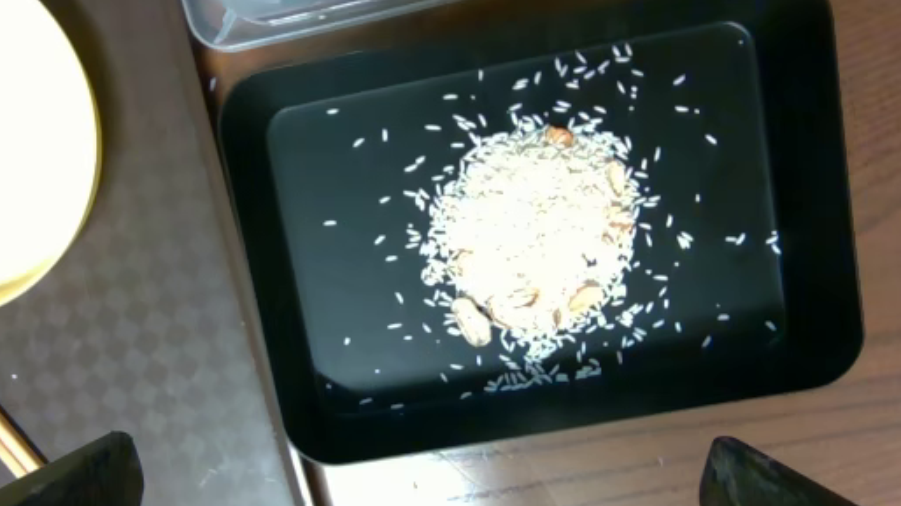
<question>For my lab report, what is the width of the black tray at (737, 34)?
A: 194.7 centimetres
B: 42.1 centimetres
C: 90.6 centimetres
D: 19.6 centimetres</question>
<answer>D</answer>
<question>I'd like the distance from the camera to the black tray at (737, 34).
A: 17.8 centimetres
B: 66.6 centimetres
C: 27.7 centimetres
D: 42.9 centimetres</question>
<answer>C</answer>
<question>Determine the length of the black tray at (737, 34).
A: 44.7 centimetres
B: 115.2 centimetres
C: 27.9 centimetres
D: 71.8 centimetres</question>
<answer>C</answer>
